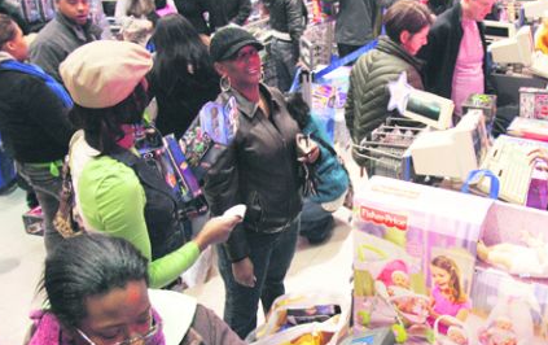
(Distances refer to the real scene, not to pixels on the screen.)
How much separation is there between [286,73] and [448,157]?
12.9ft

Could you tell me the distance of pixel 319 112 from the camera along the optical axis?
5.26m

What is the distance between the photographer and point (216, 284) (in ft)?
13.7

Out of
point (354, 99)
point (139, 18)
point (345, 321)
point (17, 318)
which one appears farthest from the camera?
point (139, 18)

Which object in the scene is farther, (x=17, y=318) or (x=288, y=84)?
(x=288, y=84)

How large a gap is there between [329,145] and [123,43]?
113cm

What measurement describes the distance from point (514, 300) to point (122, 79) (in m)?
1.50

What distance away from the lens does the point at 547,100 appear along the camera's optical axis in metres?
3.46

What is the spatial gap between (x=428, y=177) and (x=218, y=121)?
3.11 ft

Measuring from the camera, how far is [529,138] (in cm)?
325

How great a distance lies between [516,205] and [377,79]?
4.66ft

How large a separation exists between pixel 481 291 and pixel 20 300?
346 centimetres

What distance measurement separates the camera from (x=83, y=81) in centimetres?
201

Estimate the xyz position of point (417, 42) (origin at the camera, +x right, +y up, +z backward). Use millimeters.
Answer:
(853, 773, -3288)

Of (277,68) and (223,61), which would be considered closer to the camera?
(223,61)

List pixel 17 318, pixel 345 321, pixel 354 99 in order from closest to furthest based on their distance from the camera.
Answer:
pixel 345 321 → pixel 354 99 → pixel 17 318

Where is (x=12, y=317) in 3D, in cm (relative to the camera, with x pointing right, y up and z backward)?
(-171, -96, -399)

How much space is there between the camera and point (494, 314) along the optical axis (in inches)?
67.3

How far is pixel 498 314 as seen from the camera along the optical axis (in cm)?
170

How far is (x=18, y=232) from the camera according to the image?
5.05 metres

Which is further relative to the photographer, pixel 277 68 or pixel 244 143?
pixel 277 68

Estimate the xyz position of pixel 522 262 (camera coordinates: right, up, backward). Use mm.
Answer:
(791, -287, -1701)

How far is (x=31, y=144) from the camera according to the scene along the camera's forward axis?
337cm
